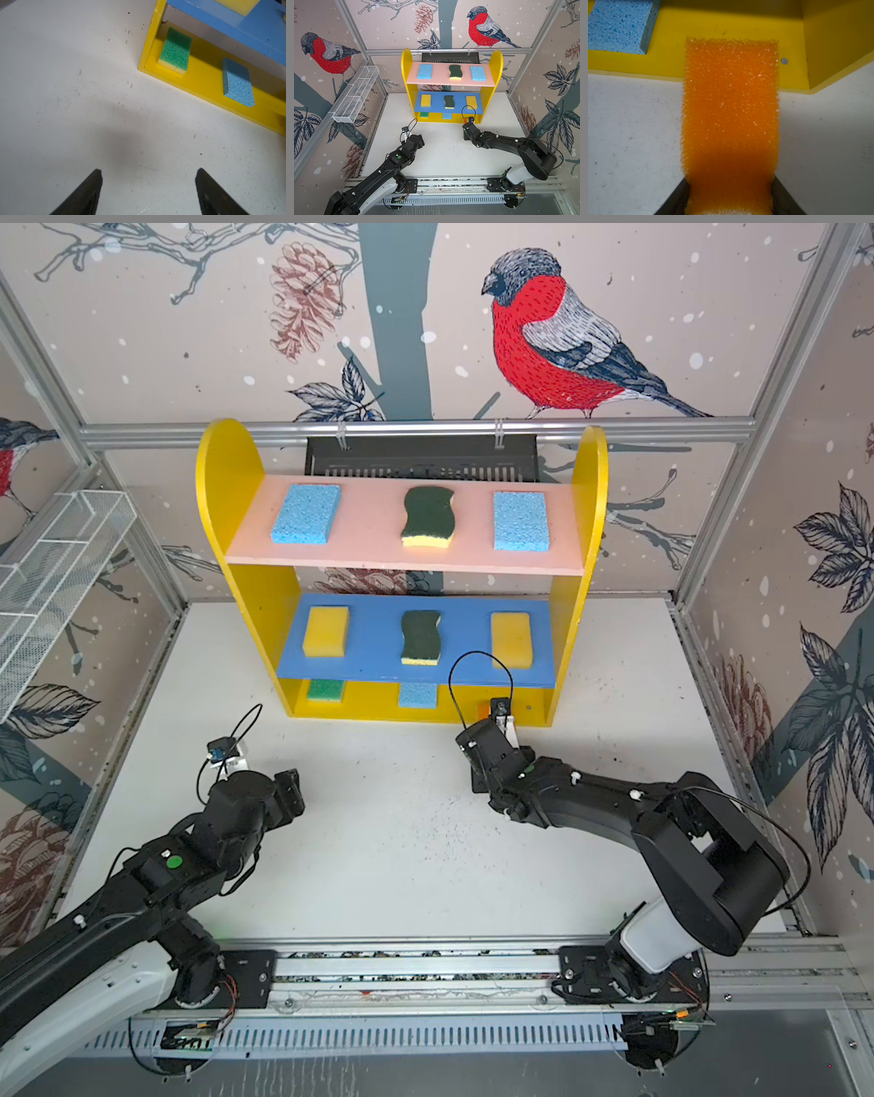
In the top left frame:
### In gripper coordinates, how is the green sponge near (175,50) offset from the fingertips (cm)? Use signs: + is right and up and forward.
[6.4, 6.7, 24.1]

